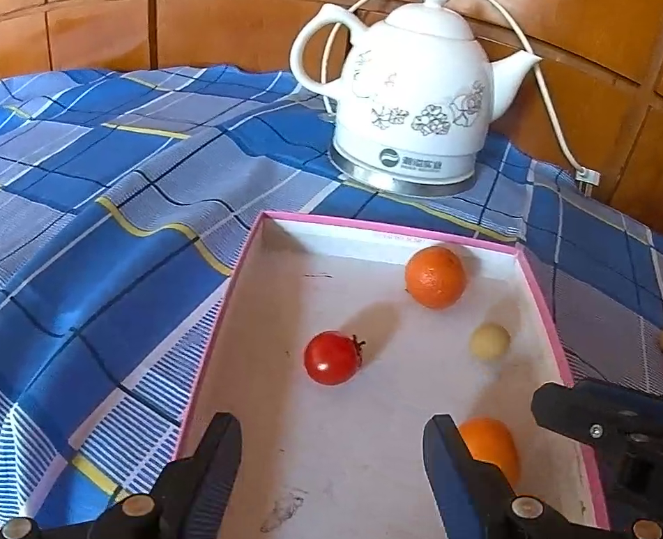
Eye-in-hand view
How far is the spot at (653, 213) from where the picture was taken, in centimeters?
It's roughly 45.6 cm from the lens.
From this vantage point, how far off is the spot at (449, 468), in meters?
0.089 m from the camera.
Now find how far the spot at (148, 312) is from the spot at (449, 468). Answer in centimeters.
I'd say 19.6 cm.
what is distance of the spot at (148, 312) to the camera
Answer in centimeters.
23.1 cm, roughly.
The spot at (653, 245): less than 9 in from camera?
Nope.
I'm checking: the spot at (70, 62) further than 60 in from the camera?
Nope.
